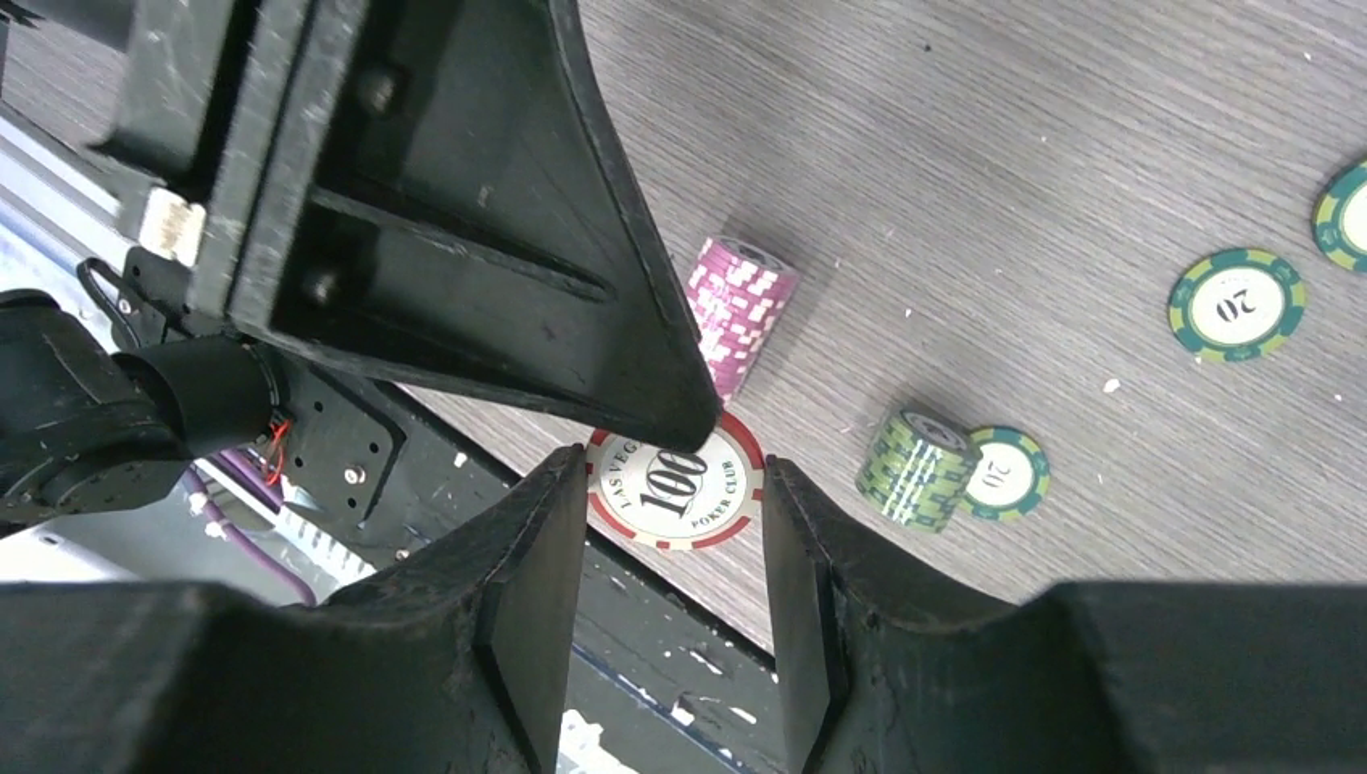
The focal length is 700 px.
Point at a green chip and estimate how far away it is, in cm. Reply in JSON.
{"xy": [1237, 305], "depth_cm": 24.4}
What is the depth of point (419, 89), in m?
0.105
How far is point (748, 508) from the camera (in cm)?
15.1
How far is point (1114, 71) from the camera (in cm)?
24.1
